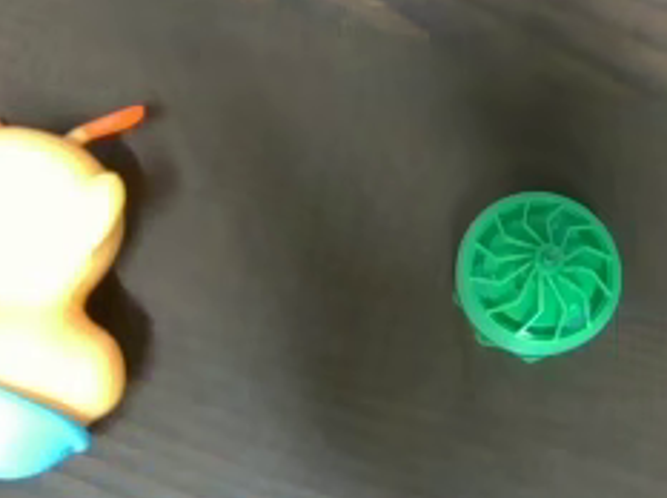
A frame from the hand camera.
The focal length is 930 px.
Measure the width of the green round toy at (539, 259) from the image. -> 0.050 m.
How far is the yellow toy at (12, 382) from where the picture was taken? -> 0.251 m.
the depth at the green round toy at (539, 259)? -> 0.286 m.
